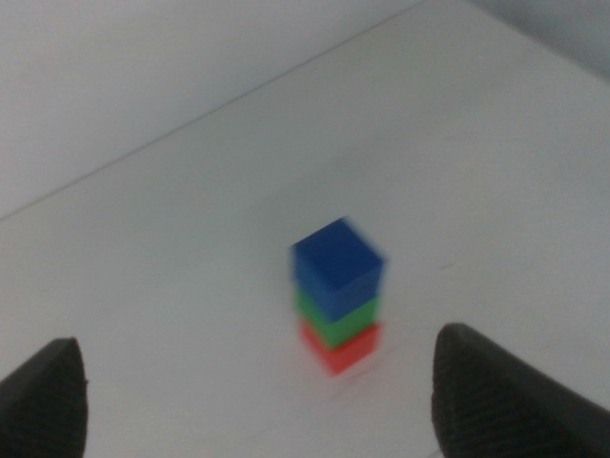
Input: Give the horizontal offset in the image from the fingertips to the blue cube near x=337, y=262. Report lengths in cm.
Output: 6.3 cm to the right
Input: Given the gripper's current pointing direction, how far ahead of the fingertips is the blue cube near x=337, y=262 (cm)?
Output: around 28.0 cm
